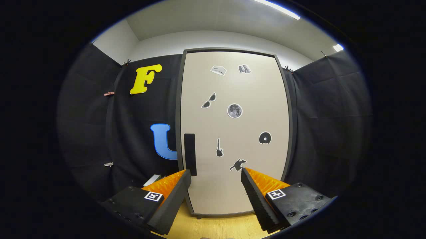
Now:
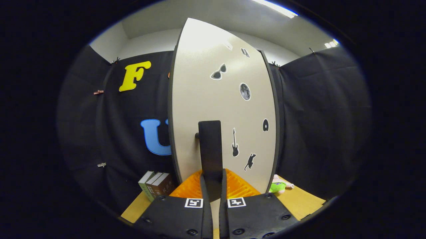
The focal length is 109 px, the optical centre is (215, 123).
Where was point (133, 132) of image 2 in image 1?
[143, 135]
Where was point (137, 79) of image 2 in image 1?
[148, 82]
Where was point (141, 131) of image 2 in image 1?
[151, 135]
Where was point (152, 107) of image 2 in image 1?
[161, 111]
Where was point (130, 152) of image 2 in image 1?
[139, 151]
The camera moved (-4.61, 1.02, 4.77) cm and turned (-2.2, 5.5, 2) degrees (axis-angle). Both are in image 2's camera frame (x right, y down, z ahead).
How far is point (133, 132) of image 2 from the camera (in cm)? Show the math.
In image 1: (143, 135)
Lens distortion: too large to triangulate
Estimated depth ~ 56.9 cm
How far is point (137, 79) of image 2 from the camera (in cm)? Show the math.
In image 1: (148, 82)
Lens distortion: too large to triangulate
Estimated depth ~ 57.3 cm
